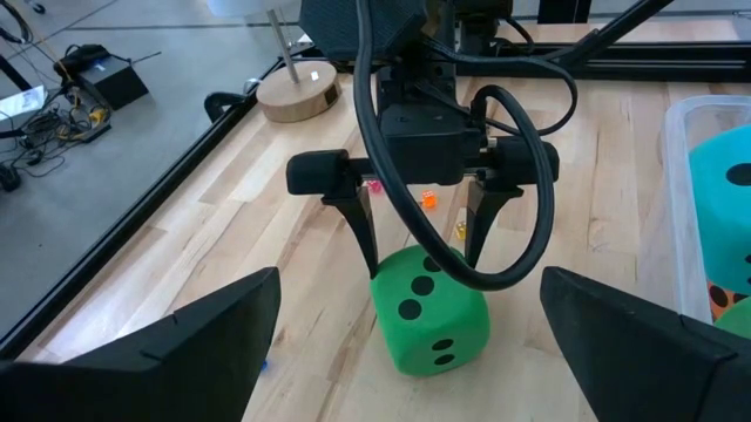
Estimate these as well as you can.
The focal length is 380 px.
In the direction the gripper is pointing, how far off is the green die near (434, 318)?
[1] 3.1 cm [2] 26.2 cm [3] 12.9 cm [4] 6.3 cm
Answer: [3] 12.9 cm
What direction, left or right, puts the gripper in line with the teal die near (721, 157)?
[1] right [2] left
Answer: [1] right
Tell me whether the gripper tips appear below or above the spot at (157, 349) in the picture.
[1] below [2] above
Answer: [2] above
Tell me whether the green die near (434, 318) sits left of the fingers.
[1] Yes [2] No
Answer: [2] No
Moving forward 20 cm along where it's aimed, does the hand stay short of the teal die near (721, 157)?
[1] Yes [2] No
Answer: [2] No
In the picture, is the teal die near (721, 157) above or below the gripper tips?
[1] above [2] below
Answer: [1] above
